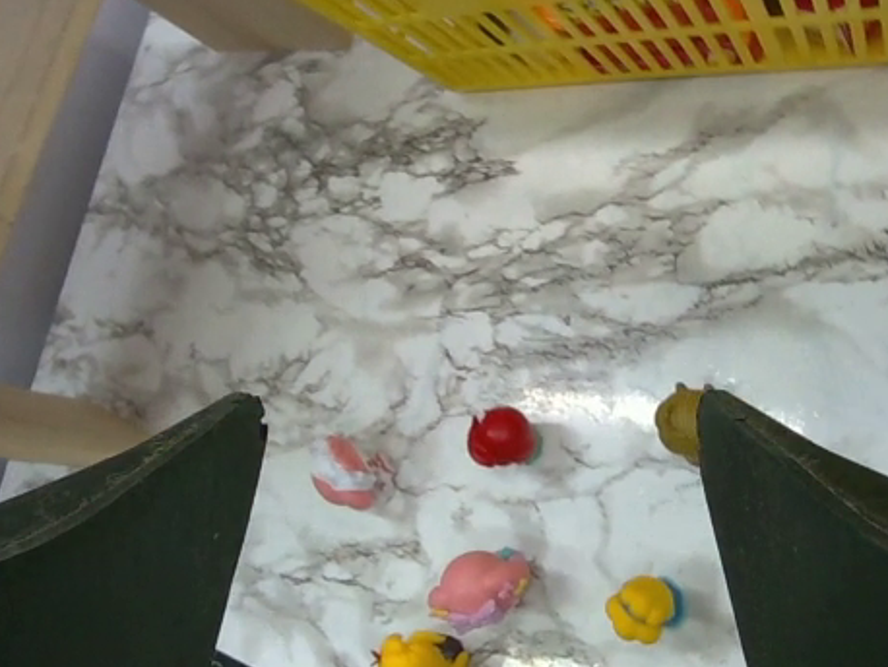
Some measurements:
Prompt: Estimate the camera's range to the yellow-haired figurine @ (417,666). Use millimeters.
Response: approx. 419 millimeters

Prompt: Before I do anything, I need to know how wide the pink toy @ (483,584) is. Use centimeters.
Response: approx. 4.1 centimeters

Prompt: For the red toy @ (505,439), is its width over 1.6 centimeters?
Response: yep

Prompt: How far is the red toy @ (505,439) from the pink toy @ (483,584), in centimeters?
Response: approx. 7.9 centimeters

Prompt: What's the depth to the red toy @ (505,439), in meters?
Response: approx. 0.431 meters

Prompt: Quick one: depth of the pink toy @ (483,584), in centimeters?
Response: approx. 40.6 centimeters

